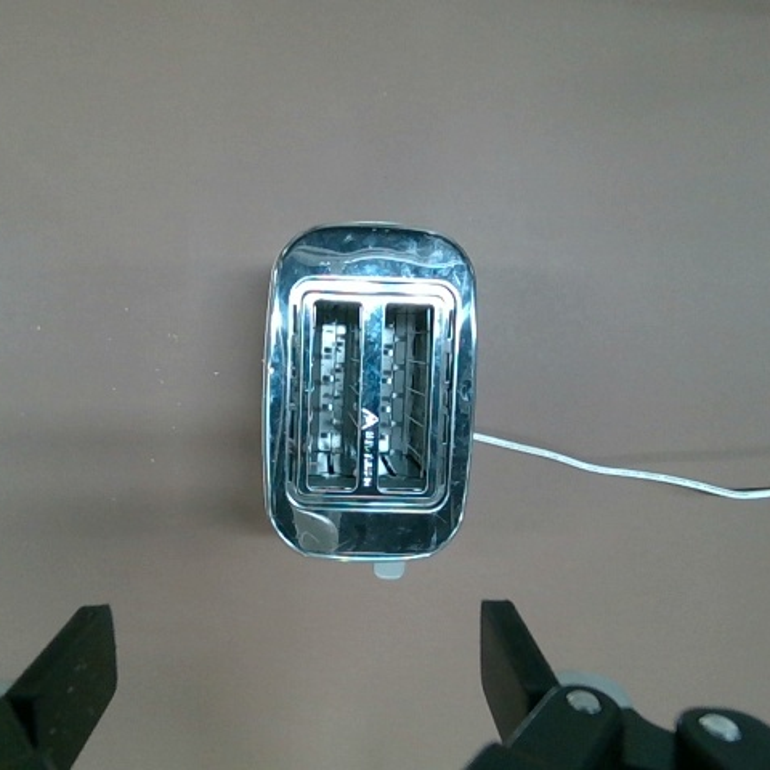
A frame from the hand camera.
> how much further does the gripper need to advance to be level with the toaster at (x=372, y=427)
11.5 in.
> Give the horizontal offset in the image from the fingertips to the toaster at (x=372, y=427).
1.5 in right.
